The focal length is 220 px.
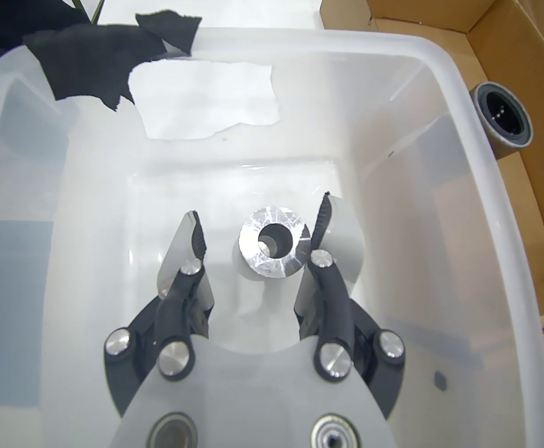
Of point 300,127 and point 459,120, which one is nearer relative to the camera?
point 459,120

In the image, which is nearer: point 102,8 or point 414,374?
point 414,374

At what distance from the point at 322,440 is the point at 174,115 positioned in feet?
0.461

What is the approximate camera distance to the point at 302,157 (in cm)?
17.3

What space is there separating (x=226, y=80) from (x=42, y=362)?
0.187 meters

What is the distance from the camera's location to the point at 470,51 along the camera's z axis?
235mm

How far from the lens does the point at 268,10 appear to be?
213 mm

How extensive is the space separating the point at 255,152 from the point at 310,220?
0.068m

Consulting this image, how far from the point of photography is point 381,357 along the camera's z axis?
0.066 m

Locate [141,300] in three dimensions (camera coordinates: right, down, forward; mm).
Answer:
(-90, 53, 145)

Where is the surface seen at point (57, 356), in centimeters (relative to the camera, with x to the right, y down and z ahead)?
(-12.6, 7.9, 11.6)

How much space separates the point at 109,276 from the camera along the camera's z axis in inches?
5.43

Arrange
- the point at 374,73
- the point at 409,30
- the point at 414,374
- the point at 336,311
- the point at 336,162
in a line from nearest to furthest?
the point at 336,311 < the point at 374,73 < the point at 414,374 < the point at 336,162 < the point at 409,30

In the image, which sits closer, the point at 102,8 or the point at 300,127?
the point at 300,127

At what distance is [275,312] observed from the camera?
15.5 centimetres

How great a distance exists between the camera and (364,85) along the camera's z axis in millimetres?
109

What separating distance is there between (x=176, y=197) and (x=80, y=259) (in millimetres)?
71

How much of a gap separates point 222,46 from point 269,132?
0.063 meters

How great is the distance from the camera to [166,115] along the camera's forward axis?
0.362 feet

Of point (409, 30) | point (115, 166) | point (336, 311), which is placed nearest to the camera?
point (336, 311)

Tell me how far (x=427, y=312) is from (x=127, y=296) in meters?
0.183

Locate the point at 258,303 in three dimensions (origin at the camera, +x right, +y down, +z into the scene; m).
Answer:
(-0.011, 0.057, 0.155)

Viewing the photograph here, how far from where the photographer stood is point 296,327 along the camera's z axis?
0.155 meters
